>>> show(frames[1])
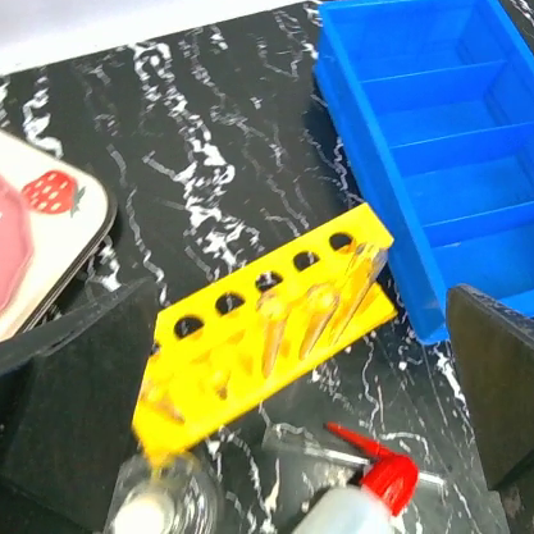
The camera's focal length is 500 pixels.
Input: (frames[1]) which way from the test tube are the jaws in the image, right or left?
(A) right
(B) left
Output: (B)
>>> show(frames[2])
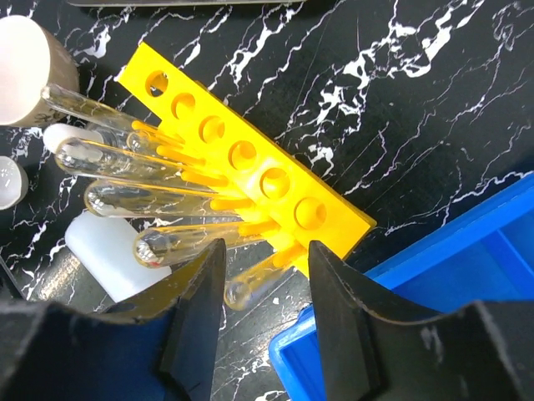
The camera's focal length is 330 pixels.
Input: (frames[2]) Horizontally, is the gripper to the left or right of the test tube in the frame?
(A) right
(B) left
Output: (A)
